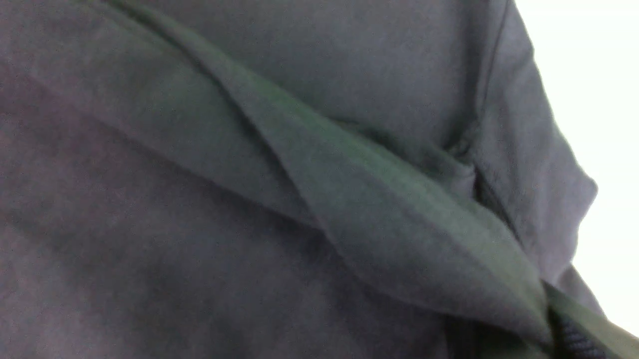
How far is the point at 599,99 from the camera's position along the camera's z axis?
140mm

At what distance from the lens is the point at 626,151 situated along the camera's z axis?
14.4cm

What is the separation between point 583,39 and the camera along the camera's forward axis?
13.6 cm

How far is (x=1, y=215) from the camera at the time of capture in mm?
119
